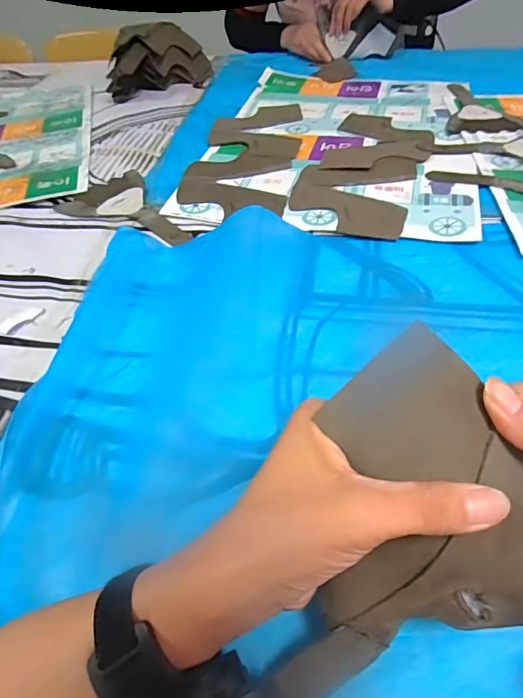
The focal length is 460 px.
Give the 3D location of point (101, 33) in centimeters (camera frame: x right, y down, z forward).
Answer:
(-38.4, -75.3, 110.0)

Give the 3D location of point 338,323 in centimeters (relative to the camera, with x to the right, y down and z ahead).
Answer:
(7.4, -2.4, 44.0)

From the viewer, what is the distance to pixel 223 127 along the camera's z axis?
30.29 inches

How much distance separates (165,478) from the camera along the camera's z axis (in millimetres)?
336

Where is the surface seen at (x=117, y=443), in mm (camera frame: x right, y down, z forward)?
(-113, 74, 361)

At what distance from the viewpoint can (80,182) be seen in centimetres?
67.9

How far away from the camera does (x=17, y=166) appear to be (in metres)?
0.747

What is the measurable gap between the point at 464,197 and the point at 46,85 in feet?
3.165

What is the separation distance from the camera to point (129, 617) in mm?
201

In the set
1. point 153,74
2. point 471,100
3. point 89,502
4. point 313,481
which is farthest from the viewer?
point 153,74

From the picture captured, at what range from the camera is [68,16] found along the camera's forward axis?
209.8 centimetres

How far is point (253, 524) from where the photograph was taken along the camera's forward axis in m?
0.202

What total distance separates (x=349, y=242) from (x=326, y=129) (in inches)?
12.25

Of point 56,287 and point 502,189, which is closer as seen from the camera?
point 56,287

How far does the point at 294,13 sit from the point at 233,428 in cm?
109.6

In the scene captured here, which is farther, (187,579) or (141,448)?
(141,448)

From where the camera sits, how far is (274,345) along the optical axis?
422 mm

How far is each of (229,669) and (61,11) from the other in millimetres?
2667

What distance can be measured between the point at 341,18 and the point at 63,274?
801 mm

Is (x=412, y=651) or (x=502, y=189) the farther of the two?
(x=502, y=189)

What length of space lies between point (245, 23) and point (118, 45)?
42.6cm

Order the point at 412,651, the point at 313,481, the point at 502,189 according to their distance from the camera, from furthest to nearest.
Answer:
the point at 502,189, the point at 412,651, the point at 313,481

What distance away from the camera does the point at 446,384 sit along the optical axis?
8.28 inches
